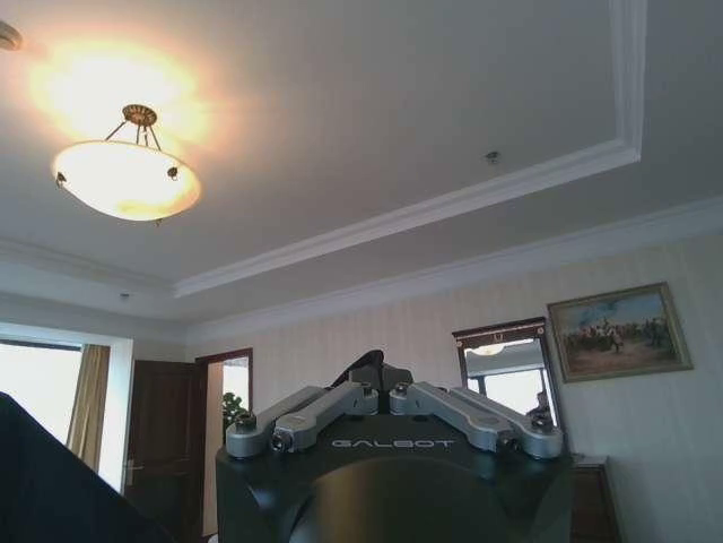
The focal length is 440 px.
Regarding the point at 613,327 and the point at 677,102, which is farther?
the point at 613,327

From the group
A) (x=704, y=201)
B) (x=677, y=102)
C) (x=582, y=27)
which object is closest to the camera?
(x=582, y=27)

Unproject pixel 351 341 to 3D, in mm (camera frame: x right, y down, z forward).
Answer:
(-47, 625, 4197)

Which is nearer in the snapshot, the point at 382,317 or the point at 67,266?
the point at 67,266

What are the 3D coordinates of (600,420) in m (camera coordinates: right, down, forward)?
(1.678, 1.002, 3.035)

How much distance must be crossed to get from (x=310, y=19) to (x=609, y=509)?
2.919m

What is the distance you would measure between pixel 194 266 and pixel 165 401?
1.877 meters

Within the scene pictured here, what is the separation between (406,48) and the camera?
1717 millimetres

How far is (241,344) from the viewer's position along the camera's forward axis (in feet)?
16.115

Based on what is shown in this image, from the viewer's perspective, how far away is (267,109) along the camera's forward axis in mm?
1978

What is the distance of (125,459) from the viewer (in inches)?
168.29

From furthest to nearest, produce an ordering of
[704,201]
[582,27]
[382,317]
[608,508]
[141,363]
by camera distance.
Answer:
[141,363] > [382,317] > [704,201] > [608,508] > [582,27]

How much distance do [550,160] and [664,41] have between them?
38.13 inches

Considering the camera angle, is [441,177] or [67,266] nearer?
[441,177]

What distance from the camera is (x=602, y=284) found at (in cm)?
322.5

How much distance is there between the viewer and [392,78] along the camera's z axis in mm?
1865

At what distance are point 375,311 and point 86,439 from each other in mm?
3281

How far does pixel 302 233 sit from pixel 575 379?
224.0cm

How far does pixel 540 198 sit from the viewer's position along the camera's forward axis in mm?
2780

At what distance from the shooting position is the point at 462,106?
81.58 inches

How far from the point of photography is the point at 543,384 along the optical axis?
10.624ft

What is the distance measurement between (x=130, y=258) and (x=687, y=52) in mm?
3608

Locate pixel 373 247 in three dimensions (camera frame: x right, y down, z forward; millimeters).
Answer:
(124, -209, 3354)
